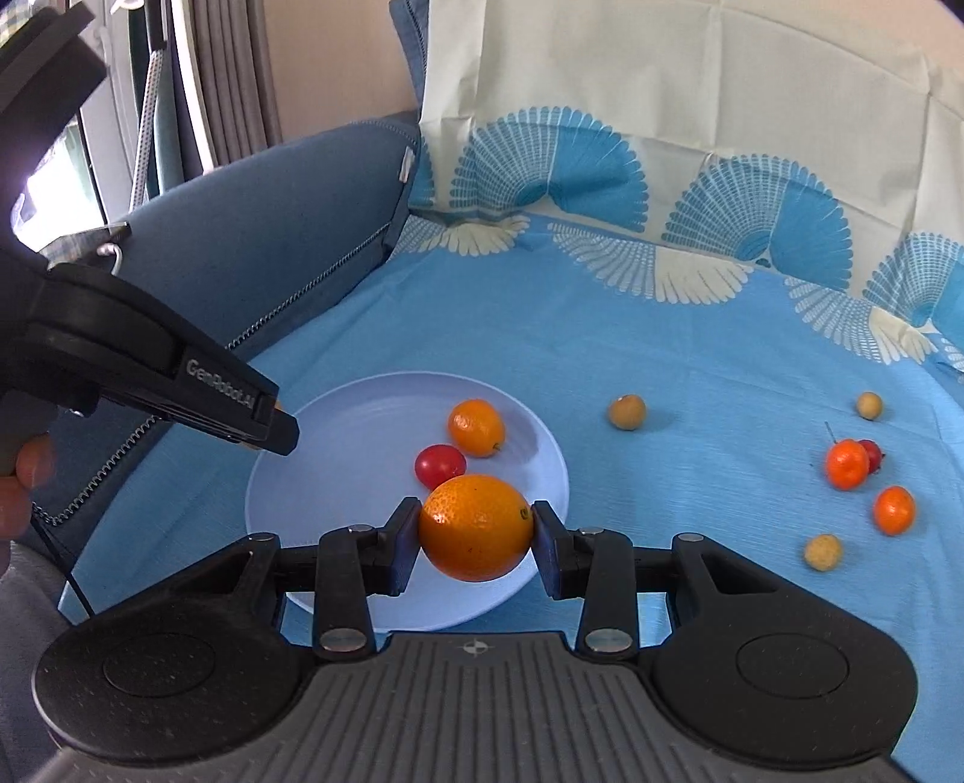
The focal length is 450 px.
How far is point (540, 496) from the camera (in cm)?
25.9
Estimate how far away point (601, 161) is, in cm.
47.8
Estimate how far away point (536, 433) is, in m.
0.287
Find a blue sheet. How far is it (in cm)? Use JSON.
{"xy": [741, 384], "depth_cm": 34.4}
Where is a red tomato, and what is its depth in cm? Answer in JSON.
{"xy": [440, 463], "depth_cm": 26.7}
